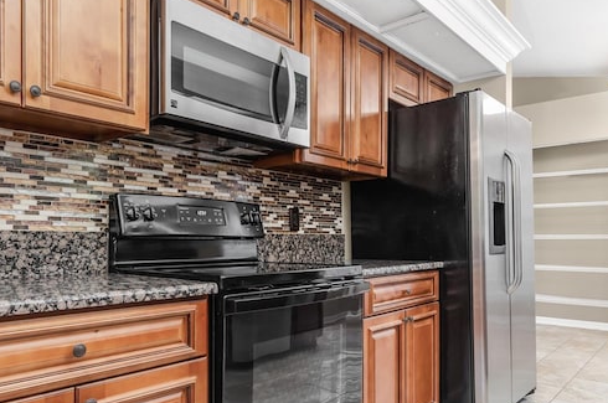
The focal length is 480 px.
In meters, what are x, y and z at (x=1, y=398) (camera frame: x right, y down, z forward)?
(-0.63, 0.41, 0.95)

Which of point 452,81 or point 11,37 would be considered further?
point 452,81

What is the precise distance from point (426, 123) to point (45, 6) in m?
2.03

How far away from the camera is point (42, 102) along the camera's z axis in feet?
4.35

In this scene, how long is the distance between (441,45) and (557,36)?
7.59 ft

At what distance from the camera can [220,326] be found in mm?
1372

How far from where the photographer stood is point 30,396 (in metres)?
0.99

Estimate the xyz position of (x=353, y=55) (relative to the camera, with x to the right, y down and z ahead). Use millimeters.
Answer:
(253, -767, 2608)

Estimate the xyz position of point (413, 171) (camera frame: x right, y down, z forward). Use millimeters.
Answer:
(620, -167, 2819)

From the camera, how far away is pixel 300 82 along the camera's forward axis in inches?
85.7

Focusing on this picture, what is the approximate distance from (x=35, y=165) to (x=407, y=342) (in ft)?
5.92

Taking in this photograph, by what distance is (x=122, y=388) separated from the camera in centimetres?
115

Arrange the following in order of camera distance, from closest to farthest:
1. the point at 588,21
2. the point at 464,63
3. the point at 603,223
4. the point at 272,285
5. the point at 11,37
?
1. the point at 11,37
2. the point at 272,285
3. the point at 464,63
4. the point at 588,21
5. the point at 603,223

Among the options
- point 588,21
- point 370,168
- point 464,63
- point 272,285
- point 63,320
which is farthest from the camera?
point 588,21

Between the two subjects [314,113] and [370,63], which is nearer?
[314,113]

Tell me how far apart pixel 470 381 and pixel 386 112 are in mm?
1546

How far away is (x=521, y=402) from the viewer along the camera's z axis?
120 inches

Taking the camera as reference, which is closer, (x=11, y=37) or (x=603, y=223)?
(x=11, y=37)

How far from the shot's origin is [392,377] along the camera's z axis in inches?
88.4

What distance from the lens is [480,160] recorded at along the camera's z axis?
102 inches

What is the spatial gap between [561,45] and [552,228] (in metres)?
2.05

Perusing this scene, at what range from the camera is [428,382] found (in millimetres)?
2523

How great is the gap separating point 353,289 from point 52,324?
1.13 m
